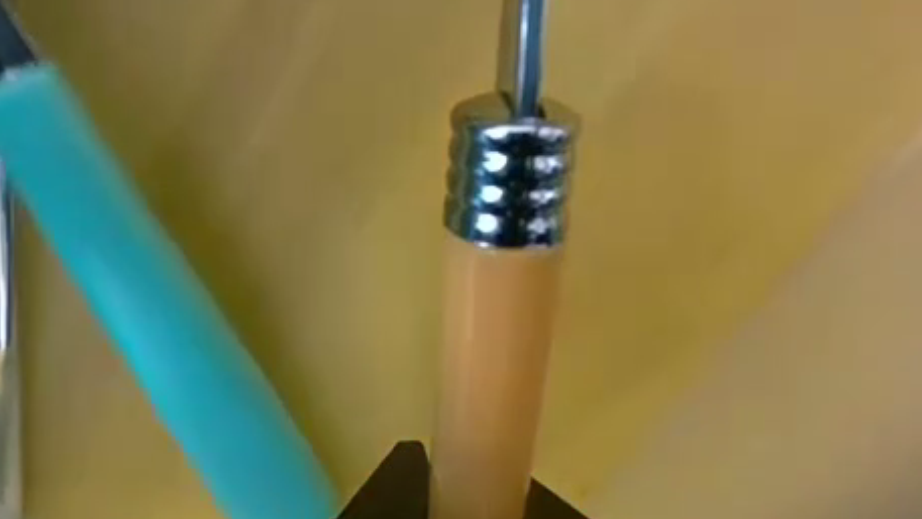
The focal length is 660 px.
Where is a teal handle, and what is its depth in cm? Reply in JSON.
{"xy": [212, 398], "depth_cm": 9.0}
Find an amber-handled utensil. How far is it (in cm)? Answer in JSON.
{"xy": [513, 128], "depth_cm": 5.1}
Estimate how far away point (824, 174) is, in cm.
9.4
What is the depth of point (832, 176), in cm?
9.4
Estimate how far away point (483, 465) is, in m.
0.061
